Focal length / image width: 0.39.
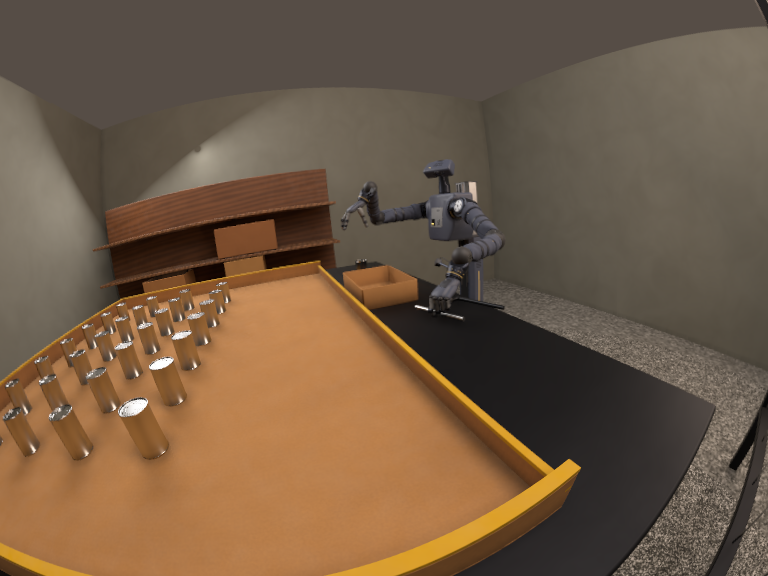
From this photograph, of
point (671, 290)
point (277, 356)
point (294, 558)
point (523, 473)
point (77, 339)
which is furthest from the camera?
point (671, 290)

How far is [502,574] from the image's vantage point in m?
0.20

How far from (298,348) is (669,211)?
293.0cm

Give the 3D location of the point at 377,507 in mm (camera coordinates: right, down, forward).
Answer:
(-9, 300, 330)

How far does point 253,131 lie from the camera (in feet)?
8.82

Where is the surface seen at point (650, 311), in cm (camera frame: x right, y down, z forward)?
(248.6, 21.9, 197.9)

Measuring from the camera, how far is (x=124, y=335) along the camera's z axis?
3.083 feet

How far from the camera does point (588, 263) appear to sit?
263.2 cm

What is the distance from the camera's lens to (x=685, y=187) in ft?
4.70

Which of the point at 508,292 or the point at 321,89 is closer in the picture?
the point at 321,89

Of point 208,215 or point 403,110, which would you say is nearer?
point 208,215

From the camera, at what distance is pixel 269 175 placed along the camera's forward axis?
262.6 cm

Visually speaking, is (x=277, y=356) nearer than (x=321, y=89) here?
Yes

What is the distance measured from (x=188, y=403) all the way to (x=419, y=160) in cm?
352.6

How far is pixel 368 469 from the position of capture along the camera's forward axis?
40.3 cm

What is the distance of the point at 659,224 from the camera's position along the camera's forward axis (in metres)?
1.77

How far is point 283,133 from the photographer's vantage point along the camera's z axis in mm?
2811

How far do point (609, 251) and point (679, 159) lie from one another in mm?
1192

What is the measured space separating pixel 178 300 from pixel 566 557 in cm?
158.3

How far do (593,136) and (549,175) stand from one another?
29.77 inches

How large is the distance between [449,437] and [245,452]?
363 mm

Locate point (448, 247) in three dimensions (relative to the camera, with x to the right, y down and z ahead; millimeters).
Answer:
(850, -533, 3827)

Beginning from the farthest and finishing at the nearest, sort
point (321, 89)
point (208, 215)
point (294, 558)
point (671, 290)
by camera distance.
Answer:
point (321, 89) → point (208, 215) → point (671, 290) → point (294, 558)
